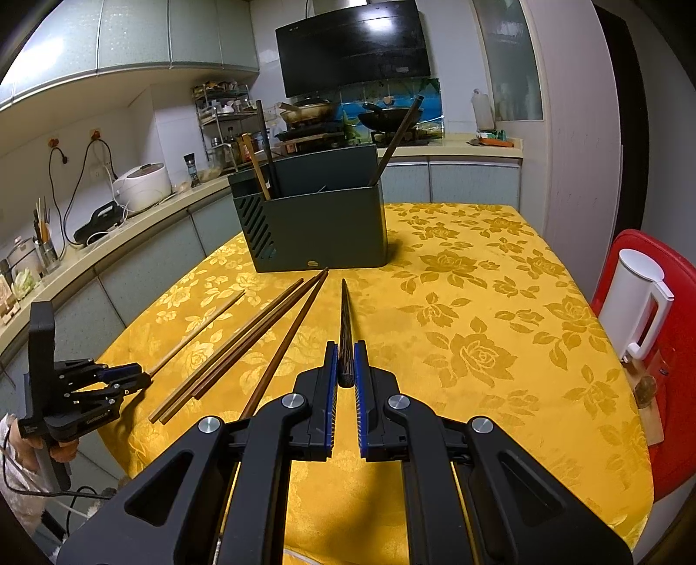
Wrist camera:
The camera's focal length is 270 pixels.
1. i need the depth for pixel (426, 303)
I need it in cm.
29.0 cm.
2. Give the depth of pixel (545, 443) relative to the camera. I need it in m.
0.125 m.
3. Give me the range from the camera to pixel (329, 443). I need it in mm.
62 mm.
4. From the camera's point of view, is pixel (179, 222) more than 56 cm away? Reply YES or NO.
YES.
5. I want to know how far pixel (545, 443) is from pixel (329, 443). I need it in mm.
176 mm.
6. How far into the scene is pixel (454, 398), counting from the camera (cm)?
18.2 cm.
